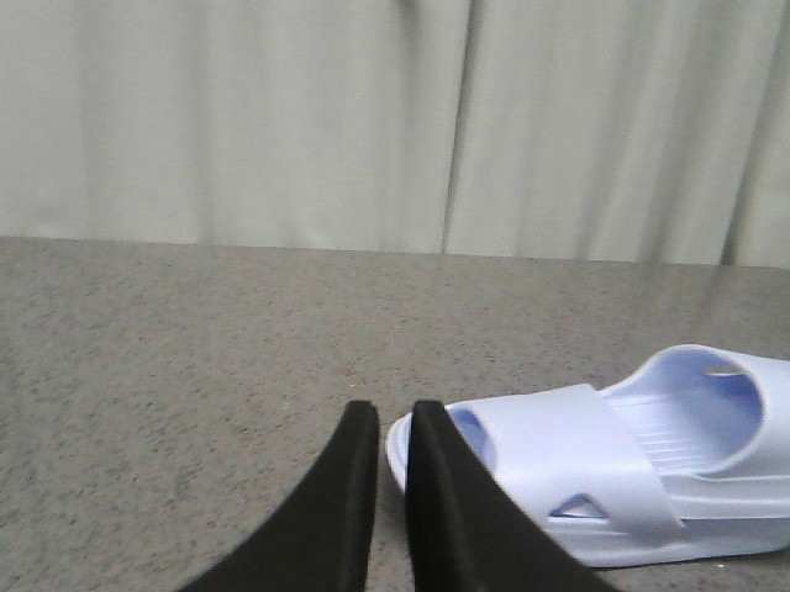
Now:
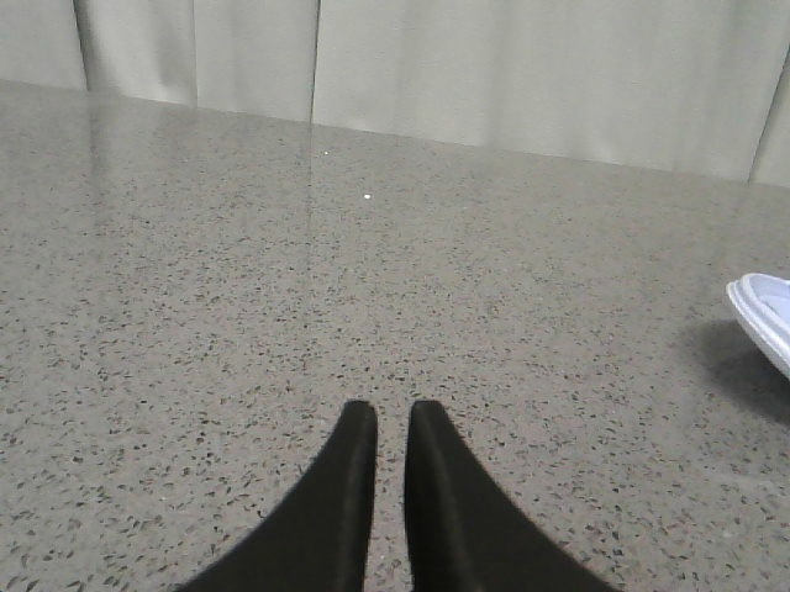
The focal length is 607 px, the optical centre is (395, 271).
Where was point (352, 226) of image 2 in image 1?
[24, 398]
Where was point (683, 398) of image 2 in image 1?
hidden
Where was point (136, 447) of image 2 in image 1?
out of view
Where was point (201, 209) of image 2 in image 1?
out of view
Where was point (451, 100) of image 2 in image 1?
[154, 201]
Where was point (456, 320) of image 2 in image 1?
[137, 518]
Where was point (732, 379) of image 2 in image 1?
[402, 517]
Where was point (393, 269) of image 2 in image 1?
[69, 458]
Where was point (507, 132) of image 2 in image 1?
[221, 227]
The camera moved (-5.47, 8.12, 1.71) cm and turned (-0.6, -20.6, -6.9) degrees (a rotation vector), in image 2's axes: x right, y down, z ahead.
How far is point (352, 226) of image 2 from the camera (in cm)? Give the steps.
Match in image 1: (24, 398)
Lens distortion: small
Corrected for the turn = (24, 398) rotated by (0.6, 20.6, 6.9) degrees = (269, 348)
Disparity in y = 348 - 226 = 122 px
Pixels from centre = 348 - 271 = 77 px
Depth = (focal length * move down - pixels from centre * move ahead) / disparity = (607 * 8.12 - 77 * 1.71) / 122 = (4928.84 - 131.67) / 122 = 4797.17 / 122 = 39.3 cm
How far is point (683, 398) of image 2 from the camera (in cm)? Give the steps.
Match in image 1: hidden, so can't triangulate
Depth by eye: about 26.5 cm
